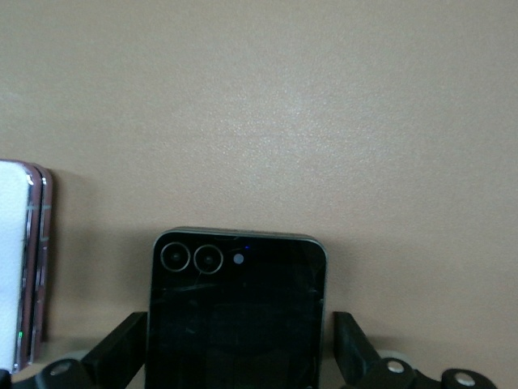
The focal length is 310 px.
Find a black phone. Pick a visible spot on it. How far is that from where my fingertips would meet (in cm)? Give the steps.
Where the fingertips would meet: pixel (241, 316), depth ≈ 16.4 cm
Black phone: pixel (236, 316), depth ≈ 12.1 cm
Ahead = object depth - fingertip depth = 12.1 - 16.4 = -4.3 cm
Right of the fingertips ≈ 0.1 cm
Down from the fingertips ≈ -1.6 cm
Distance = sqrt(ahead^2 + right^2 + down^2) = sqrt((-4.3)^2 + 0.1^2 + (-1.6)^2) = 4.6 cm
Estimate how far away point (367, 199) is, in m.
0.138
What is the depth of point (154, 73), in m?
0.137
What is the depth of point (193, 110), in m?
0.137
